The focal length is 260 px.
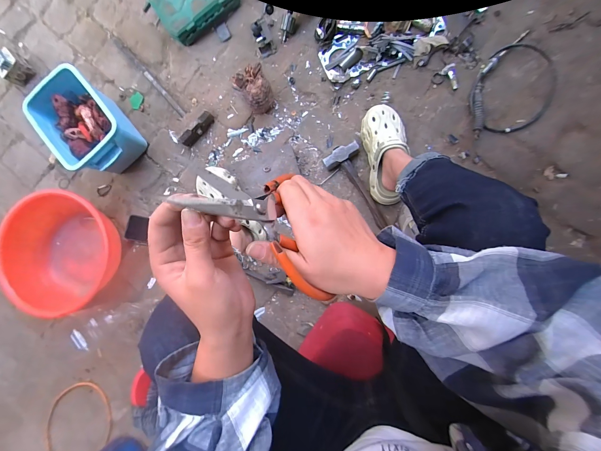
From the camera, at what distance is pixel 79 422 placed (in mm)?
852

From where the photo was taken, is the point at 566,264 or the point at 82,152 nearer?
the point at 566,264

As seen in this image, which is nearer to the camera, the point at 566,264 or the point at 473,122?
the point at 566,264

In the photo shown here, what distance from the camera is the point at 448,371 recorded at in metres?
0.329

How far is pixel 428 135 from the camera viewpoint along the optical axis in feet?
2.267

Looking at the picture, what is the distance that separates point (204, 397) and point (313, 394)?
21.5 centimetres

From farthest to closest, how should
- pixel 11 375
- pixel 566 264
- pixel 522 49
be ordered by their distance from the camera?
pixel 11 375 > pixel 522 49 > pixel 566 264

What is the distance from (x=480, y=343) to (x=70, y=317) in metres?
0.894

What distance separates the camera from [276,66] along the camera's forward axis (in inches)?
29.95

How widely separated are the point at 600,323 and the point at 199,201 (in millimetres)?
333

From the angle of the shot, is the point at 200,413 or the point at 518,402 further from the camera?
the point at 518,402

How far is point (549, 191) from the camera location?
23.97 inches

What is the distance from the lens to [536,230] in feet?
0.857

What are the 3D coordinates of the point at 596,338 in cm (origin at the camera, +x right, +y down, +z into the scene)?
(24.7, 9.4, 21.8)

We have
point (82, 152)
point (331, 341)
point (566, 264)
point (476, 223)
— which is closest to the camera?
point (566, 264)

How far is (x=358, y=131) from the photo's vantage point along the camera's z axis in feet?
2.390

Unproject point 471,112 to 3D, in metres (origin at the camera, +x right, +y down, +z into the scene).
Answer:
(0.434, -0.286, 0.661)

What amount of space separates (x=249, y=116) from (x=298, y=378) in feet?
2.274

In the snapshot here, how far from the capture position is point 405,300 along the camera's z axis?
23.2 cm

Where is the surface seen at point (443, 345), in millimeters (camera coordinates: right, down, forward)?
(128, 108, 234)

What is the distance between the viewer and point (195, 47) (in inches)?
31.37

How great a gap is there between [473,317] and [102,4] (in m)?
1.264

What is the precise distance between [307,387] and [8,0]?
149.4 centimetres
